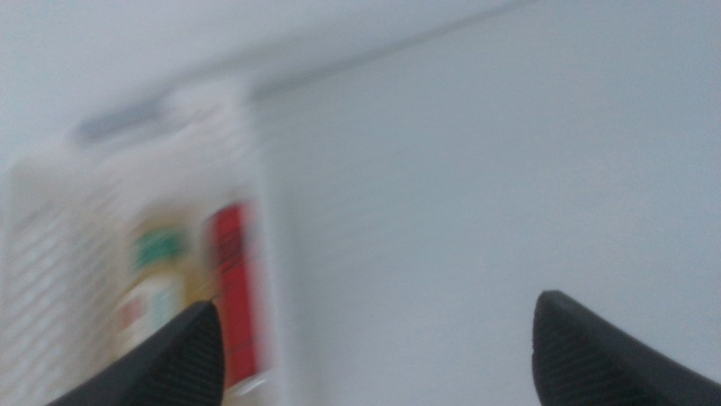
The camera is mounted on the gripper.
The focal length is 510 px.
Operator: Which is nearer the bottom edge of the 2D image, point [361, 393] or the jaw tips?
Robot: point [361, 393]
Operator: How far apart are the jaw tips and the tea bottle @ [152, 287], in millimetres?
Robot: 361 millimetres
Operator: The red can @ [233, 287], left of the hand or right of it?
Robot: left
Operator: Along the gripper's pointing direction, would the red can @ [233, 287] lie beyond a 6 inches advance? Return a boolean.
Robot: true
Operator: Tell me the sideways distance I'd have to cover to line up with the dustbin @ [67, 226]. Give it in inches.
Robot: 9.4 inches to the left
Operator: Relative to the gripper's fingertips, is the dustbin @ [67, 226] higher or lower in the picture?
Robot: higher
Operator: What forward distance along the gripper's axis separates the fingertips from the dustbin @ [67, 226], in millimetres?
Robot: 278 millimetres
